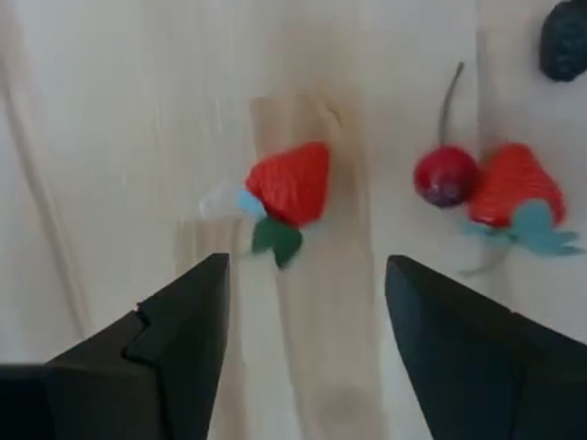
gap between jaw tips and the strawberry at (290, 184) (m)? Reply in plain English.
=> Around 0.060m to the strawberry at (290, 184).
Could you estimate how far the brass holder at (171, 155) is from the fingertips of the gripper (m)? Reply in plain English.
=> No brass holder in view, so I can't say.
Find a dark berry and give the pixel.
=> (582, 38)
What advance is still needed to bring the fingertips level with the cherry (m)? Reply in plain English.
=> Approx. 0.063m.
